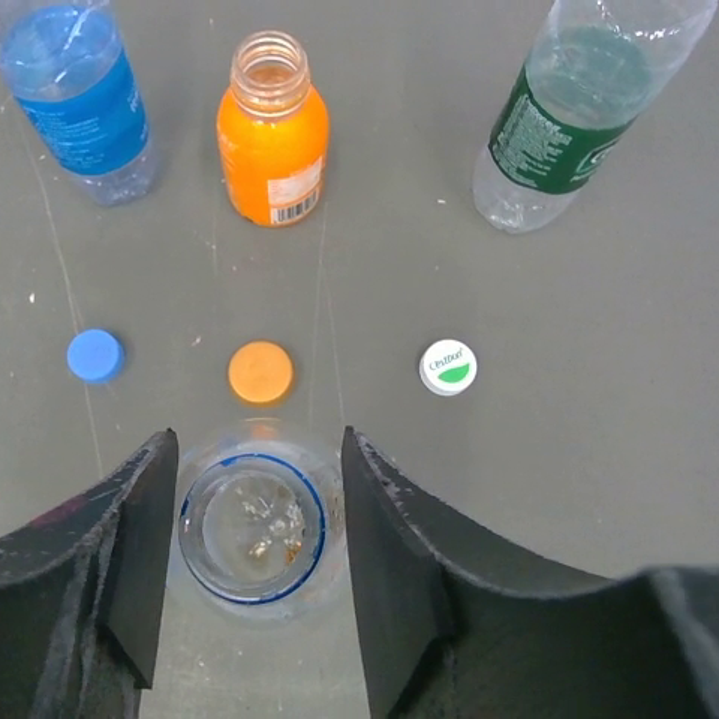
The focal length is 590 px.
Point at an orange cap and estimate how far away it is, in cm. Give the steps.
Location: (262, 367)
Edge pixels: (260, 340), (260, 405)
Size in the image = 405 − 340 = 65 px
Actual size ≈ 4.0 cm
Depth = focal length × actual size / size in the image = 590 × 4.0 / 65 = 36.3 cm
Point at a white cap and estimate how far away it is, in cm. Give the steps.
Location: (448, 363)
Edge pixels: (428, 387), (468, 347)
Size in the image = √((468 − 428)² + (387 − 347)²) = 57 px
Actual size ≈ 3.5 cm
Depth = focal length × actual size / size in the image = 590 × 3.5 / 57 = 36.2 cm
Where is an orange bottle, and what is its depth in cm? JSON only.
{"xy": [271, 116], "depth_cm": 30.1}
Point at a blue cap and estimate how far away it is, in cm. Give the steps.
Location: (95, 352)
Edge pixels: (76, 337), (115, 376)
Size in the image = √((115 − 76)² + (376 − 337)²) = 55 px
Actual size ≈ 3.5 cm
Depth = focal length × actual size / size in the image = 590 × 3.5 / 55 = 37.5 cm
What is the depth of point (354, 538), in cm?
12.8
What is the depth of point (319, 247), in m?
0.386
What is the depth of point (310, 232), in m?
0.389
